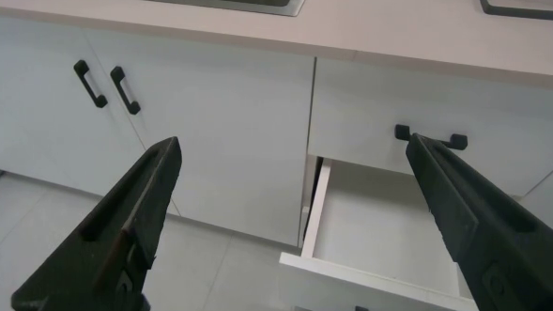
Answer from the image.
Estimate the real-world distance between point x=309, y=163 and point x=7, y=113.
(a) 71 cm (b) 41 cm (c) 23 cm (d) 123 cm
(a) 71 cm
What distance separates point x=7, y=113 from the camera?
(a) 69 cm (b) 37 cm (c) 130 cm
(a) 69 cm
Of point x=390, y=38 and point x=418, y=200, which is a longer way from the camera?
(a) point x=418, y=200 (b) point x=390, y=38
(a) point x=418, y=200
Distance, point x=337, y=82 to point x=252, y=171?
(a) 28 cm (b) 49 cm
(a) 28 cm
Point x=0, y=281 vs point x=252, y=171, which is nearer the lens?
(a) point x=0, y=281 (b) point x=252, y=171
(b) point x=252, y=171
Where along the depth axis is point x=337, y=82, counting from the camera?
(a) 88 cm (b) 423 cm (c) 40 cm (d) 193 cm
(c) 40 cm
